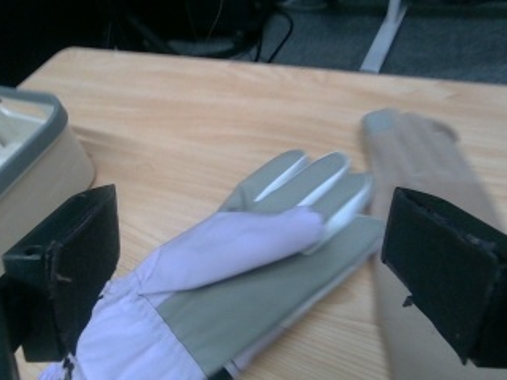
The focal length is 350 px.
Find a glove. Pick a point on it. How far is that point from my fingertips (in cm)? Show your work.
Where the fingertips would meet: pixel (243, 209), depth ~ 11.2 cm
Glove: pixel (187, 315), depth ~ 22.3 cm
Ahead = object depth - fingertip depth = 22.3 - 11.2 = 11.1 cm
Right of the fingertips ~ -2.7 cm
Down from the fingertips ~ 7.5 cm
Distance = sqrt(ahead**2 + right**2 + down**2) = sqrt(11.1**2 + (-2.7)**2 + 7.5**2) = 13.7 cm
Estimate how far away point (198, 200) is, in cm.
31.4
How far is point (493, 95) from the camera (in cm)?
31.8
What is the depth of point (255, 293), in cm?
22.4
